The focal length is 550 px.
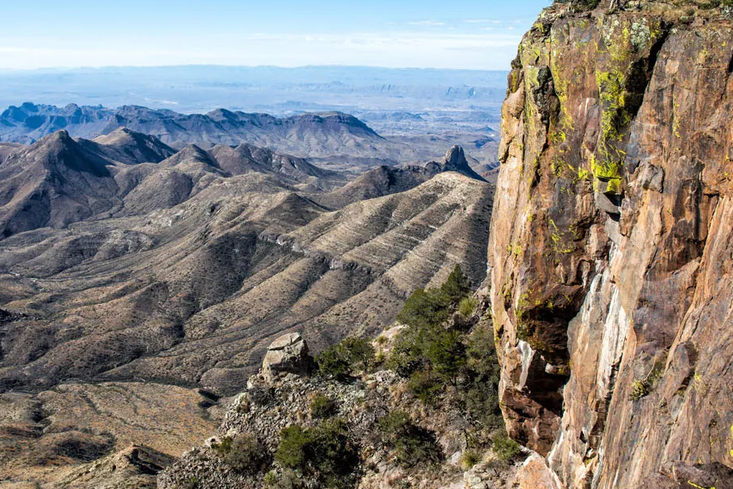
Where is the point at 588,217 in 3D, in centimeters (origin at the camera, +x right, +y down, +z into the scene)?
(943, -120, 2473)

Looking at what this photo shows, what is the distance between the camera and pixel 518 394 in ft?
98.0

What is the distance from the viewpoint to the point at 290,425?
35953mm

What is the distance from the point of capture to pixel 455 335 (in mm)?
40052

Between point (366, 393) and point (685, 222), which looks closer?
point (685, 222)

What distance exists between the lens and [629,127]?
876 inches

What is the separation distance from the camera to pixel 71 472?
50.5 metres

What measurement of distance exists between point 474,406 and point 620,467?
16240mm

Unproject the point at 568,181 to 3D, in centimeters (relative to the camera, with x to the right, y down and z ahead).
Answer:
(874, -281, 2504)

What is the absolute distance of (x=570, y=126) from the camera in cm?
2454

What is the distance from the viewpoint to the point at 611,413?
2190 centimetres

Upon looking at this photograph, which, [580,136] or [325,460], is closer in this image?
[580,136]

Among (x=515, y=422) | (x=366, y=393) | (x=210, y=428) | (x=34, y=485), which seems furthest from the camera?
(x=210, y=428)

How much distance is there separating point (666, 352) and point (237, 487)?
80.3 feet

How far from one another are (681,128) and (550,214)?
6.84m

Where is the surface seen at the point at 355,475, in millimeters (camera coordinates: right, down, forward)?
(-803, 13772, 33561)

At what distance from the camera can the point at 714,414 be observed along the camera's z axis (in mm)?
15171

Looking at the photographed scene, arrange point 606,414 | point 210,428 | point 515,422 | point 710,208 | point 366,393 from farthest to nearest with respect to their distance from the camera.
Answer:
point 210,428
point 366,393
point 515,422
point 606,414
point 710,208

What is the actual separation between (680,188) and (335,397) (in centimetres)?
2579

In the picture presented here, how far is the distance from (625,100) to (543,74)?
462cm

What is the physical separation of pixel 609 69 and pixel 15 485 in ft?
195

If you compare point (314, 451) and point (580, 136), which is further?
point (314, 451)

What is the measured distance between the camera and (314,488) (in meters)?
32.6
